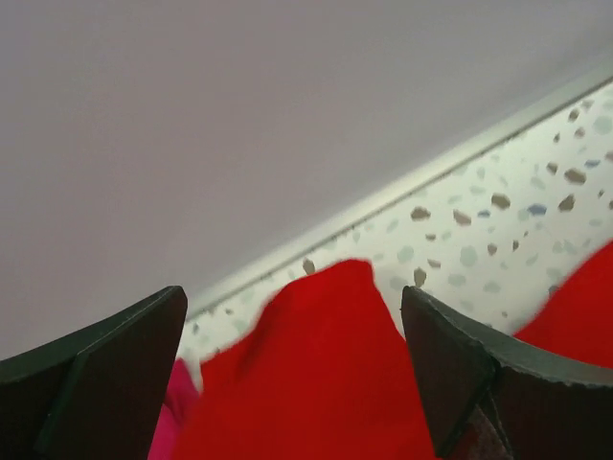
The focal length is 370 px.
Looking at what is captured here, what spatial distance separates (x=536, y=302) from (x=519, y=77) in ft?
0.701

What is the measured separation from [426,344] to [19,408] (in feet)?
0.337

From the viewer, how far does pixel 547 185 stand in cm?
35.8

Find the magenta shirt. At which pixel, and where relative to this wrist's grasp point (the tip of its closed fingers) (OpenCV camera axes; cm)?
(172, 412), offset (-11.7, 13.6, 18.3)

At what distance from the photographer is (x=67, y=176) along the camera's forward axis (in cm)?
25.5

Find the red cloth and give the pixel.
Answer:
(316, 393)

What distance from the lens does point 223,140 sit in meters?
0.282

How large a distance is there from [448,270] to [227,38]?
26.9 cm

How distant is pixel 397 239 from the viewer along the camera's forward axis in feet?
1.252

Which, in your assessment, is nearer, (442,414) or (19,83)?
(442,414)

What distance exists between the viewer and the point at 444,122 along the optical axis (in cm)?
36.6

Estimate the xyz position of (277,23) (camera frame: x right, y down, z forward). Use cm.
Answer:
(-2.2, -12.9, 22.9)

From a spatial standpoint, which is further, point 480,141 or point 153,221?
point 480,141

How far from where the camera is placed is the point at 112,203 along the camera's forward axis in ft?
0.945

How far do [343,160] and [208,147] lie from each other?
0.129 meters

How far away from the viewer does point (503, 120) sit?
1.316ft

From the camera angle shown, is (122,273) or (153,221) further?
(122,273)

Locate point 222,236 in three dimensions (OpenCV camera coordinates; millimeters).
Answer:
(-89, 3, 370)

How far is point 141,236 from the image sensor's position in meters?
0.327
